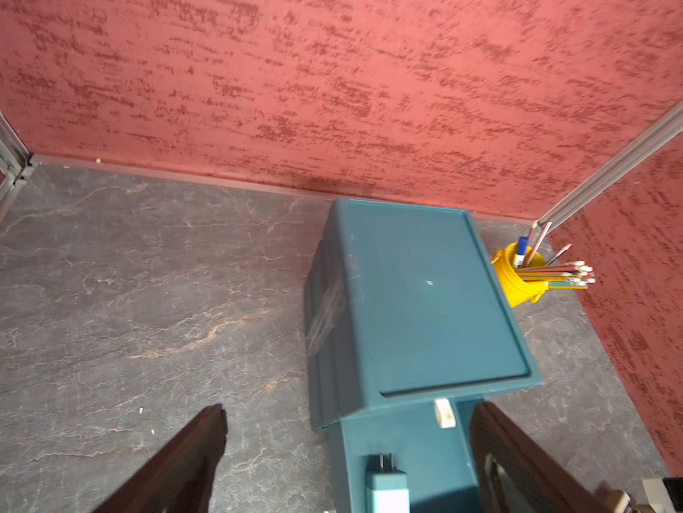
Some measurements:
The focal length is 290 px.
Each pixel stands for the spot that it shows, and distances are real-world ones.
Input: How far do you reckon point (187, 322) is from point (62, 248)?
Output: 21.4 cm
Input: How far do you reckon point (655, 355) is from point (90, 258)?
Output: 106.6 cm
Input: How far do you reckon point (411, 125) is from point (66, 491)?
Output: 67.2 cm
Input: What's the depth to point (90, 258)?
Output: 44.0 cm
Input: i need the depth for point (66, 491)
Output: 31.5 cm
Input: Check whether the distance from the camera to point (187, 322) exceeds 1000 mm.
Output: no
